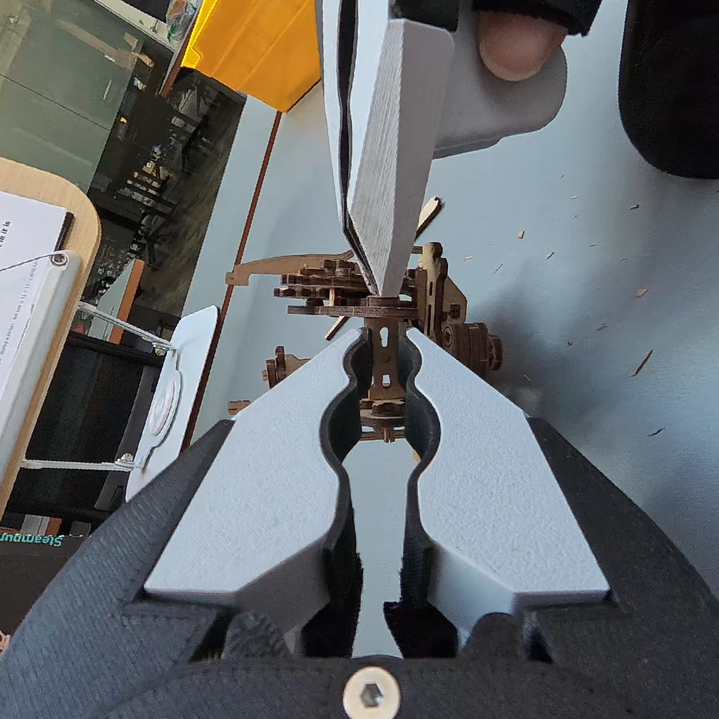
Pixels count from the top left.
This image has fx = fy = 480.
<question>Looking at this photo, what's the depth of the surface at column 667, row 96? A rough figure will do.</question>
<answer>~13 centimeters</answer>
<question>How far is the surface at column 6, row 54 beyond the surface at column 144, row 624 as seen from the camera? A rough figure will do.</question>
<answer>~361 centimeters</answer>
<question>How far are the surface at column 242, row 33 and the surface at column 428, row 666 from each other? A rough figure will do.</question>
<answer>~48 centimeters</answer>
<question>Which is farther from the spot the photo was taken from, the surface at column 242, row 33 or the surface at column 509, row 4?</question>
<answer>the surface at column 242, row 33</answer>
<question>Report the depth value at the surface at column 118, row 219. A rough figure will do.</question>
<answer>~410 centimeters</answer>
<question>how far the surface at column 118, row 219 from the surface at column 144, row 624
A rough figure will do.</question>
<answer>~464 centimeters</answer>
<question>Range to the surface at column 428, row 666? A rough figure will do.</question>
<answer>~5 centimeters</answer>
